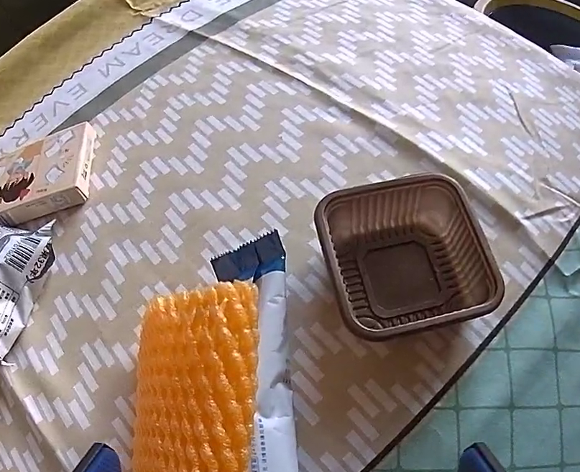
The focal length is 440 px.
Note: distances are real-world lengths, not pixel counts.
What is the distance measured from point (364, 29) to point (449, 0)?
0.094 meters

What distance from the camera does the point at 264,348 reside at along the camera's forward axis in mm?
166

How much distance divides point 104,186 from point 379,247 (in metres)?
0.160

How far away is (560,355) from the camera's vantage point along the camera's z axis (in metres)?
0.173

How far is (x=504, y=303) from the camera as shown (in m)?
0.189

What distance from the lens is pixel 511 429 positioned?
16.0cm

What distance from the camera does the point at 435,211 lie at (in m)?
0.207

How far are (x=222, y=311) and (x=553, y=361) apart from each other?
15.1 centimetres

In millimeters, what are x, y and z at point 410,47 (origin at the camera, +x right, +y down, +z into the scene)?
(82, -135, 284)

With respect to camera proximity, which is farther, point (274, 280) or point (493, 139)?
point (493, 139)

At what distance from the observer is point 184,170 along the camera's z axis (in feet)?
0.800

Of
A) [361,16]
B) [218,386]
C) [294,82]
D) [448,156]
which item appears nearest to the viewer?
[218,386]

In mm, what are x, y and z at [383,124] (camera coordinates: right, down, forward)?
(52, -65, 245)

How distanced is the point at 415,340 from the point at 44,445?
0.607 ft

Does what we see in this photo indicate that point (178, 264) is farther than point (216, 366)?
Yes

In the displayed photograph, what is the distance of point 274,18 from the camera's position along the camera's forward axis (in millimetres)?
314

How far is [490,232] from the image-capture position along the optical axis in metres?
0.207

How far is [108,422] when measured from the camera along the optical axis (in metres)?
0.177

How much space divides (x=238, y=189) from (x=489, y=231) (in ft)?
0.428

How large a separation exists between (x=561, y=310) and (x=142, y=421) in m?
0.194

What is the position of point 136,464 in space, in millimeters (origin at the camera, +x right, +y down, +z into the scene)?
(-59, 83, 142)

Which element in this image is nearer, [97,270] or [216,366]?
[216,366]

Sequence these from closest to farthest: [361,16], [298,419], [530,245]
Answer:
1. [298,419]
2. [530,245]
3. [361,16]
